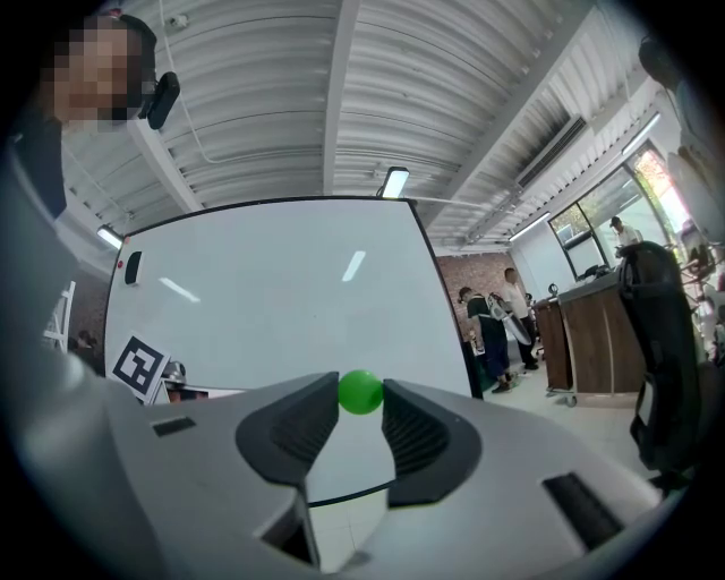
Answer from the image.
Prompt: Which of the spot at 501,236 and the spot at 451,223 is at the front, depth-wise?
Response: the spot at 451,223

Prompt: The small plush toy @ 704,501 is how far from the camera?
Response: There isn't a small plush toy in this view.

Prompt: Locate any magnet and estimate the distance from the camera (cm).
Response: 360,391, 10cm

